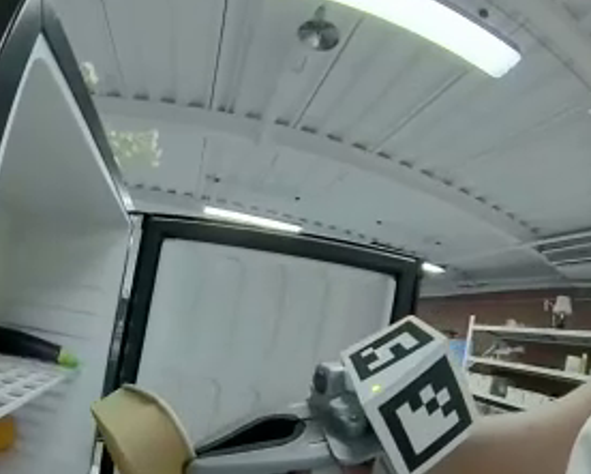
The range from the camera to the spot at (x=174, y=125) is 2.81 m.
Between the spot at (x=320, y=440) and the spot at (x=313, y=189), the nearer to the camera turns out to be the spot at (x=320, y=440).
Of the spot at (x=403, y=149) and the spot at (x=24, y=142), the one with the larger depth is the spot at (x=403, y=149).
